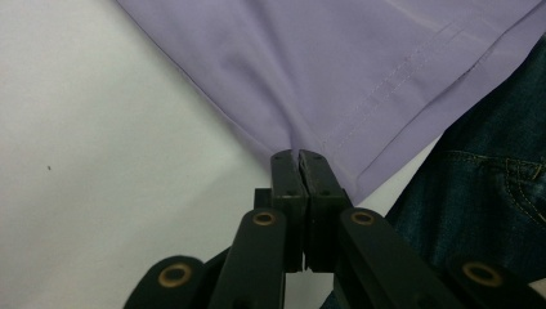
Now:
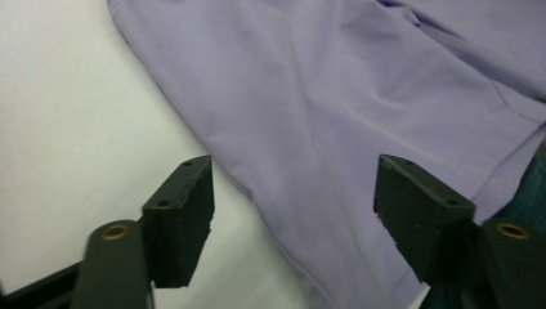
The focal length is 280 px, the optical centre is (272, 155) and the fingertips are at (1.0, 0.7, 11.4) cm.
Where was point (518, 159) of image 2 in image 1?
[530, 24]
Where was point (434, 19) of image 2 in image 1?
out of view
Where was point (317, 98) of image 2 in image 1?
out of view
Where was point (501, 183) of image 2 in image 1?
[504, 55]
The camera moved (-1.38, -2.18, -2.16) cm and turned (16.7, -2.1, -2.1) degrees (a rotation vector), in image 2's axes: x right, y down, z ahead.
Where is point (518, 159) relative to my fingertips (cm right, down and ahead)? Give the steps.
Same point in image 1: (530, 24)
Lens distortion: small
With the camera's turn undone = (530, 24) rotated by (-16.7, 2.1, 2.1) degrees = (530, 120)
Shift in y = 120 - 159 = -39 px
Pixels from centre = 120 - 155 = -35 px
Depth = (focal length · move down - pixels from centre · move ahead) / shift = (280 · (-2.18) - (-35) · (-2.16)) / (-39) = (-610.4 - 75.6) / (-39) = -686 / (-39) = 17.6 cm
Right of the camera = (x - centre x) · depth / focal length = (518 - 272) · 17.6 / 280 = 15.5 cm
Down from the camera = (y - centre y) · depth / focal length = (159 - 155) · 17.6 / 280 = 0.3 cm
From the fingertips = (right, down, depth) - fingertips = (15.5, 0.3, 17.6) - (1.0, 0.7, 11.4) = (14.5, -0.4, 6.2) cm
Would closing now pinch that exact spot? no
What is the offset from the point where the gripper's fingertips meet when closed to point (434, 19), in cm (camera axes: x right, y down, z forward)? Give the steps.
Same point in image 1: out of view, so can't triangulate
Estimated depth ≈ 23.7 cm
Right of the camera ≈ 13.9 cm
Down from the camera ≈ -11.6 cm
From the fingertips = (right, down, depth) - fingertips = (13.9, -11.6, 23.7) - (1.0, 0.7, 11.4) = (12.9, -12.3, 12.3) cm
Would closing now pinch that exact spot? no
